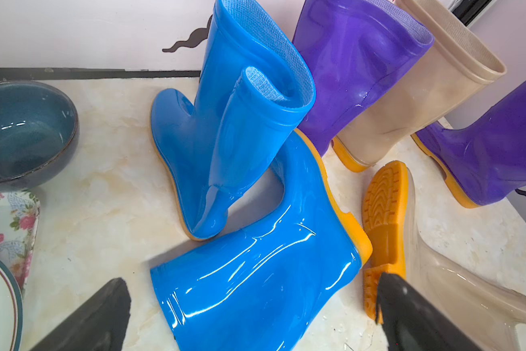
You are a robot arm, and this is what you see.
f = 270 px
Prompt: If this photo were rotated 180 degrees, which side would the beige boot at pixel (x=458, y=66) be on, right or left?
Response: left

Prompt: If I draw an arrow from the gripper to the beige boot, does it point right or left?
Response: right

